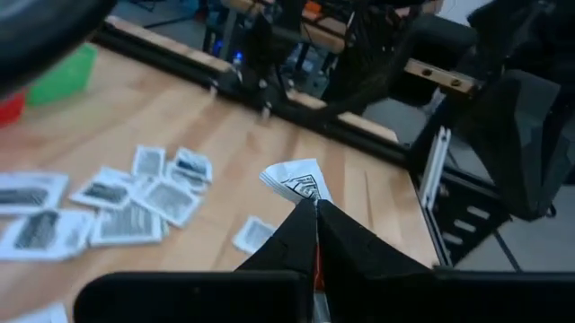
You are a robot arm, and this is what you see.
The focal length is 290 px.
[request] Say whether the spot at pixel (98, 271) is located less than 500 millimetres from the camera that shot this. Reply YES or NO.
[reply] YES
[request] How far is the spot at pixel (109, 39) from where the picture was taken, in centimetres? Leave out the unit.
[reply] 55.6
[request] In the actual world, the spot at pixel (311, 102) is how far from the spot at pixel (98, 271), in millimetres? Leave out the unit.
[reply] 538
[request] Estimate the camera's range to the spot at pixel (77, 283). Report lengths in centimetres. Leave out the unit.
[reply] 21.9
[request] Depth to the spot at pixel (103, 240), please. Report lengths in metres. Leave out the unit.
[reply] 0.250
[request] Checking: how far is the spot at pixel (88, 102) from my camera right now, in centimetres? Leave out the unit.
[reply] 40.2
